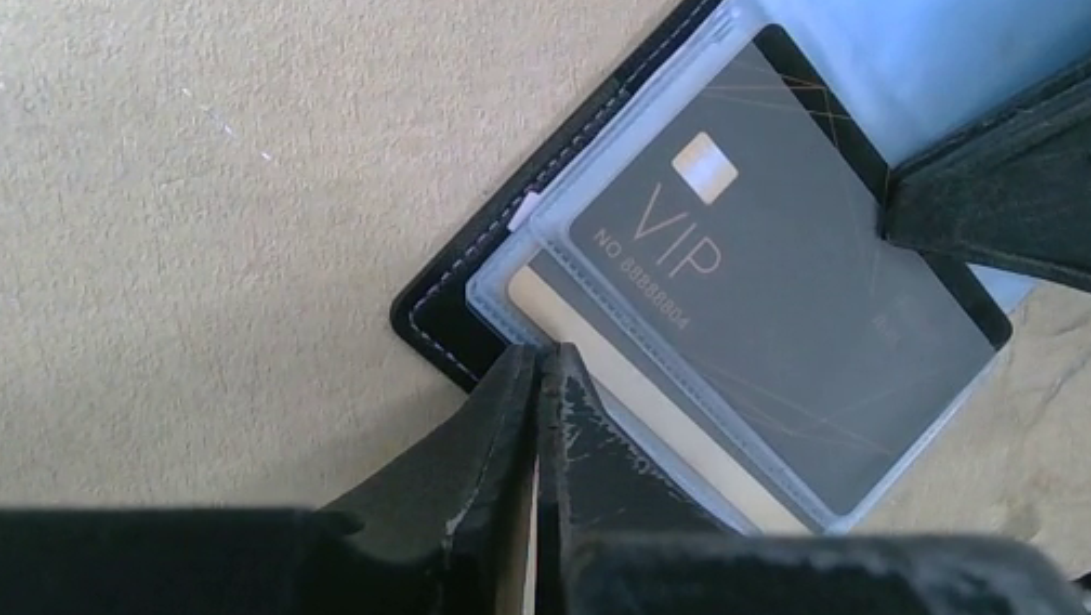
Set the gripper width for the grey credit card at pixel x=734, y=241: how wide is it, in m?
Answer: ~0.049m
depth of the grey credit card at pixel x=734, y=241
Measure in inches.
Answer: ~6.1in
